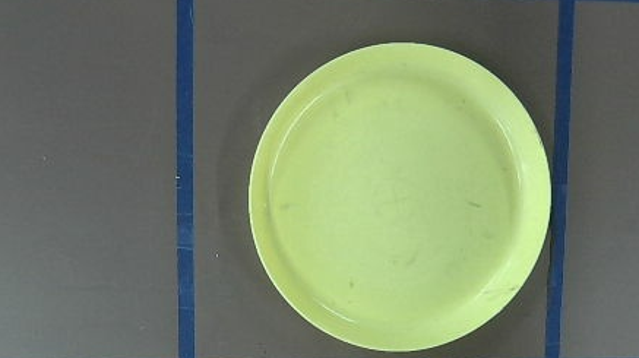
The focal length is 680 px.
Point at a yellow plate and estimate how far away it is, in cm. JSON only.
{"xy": [399, 190], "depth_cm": 42.6}
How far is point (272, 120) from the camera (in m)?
0.41
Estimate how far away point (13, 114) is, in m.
0.40
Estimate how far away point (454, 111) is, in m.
0.42
